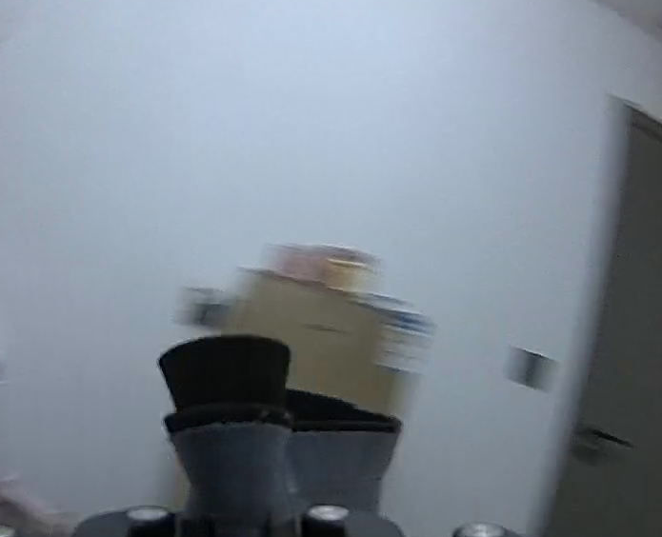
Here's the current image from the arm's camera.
The distance from the camera to point (4, 116) is 1.66 m.
The vector from point (132, 255) to point (446, 221) has a length of 0.85 m.
The 3D distance between point (290, 240) and point (180, 97) comes to 0.47 m.
Seen from the camera, point (631, 310) lies at a depth of 2.07 m.
